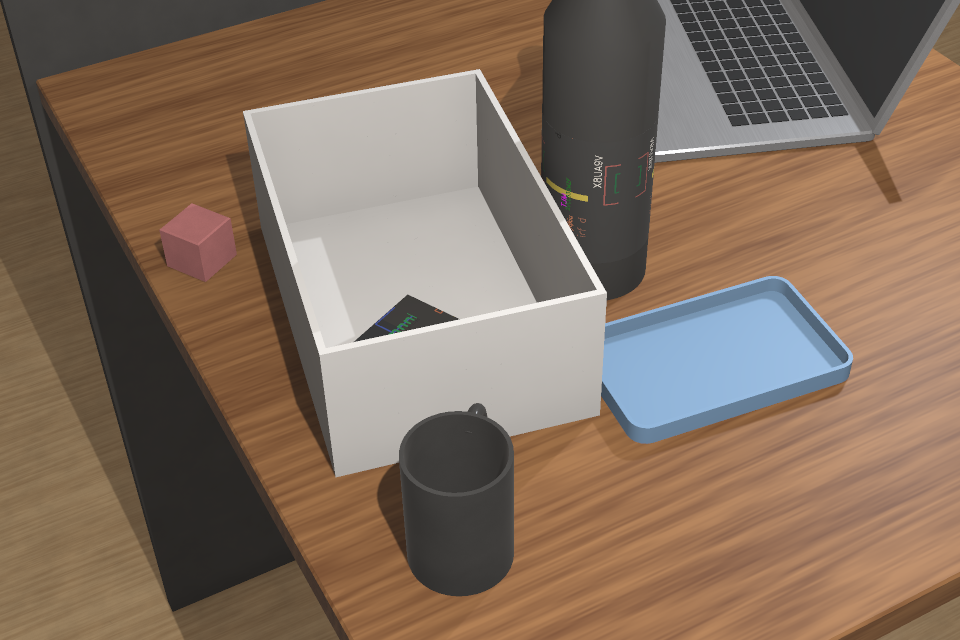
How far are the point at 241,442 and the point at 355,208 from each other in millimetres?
279

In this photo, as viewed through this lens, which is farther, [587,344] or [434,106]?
[434,106]

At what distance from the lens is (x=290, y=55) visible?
4.615 feet

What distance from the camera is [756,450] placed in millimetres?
995

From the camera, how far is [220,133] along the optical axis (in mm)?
1305

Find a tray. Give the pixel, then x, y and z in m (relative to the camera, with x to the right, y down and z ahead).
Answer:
(717,358), at (0.182, 0.030, 1.062)

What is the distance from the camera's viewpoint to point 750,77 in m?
1.337

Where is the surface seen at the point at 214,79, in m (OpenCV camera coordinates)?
(-0.264, -0.239, 1.375)

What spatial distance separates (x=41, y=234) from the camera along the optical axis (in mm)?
2614

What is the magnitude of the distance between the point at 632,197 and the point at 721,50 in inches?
15.05

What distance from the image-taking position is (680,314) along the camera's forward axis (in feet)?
3.598

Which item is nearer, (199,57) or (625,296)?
(625,296)

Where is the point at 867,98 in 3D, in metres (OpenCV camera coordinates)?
(0.360, -0.206, 1.284)

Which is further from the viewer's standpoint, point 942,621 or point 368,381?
point 942,621

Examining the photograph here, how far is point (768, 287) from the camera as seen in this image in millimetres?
1117

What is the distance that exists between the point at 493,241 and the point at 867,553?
0.415 meters

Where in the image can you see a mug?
[464, 523]

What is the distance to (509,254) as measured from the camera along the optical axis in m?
1.160

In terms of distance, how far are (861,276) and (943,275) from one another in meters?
0.067
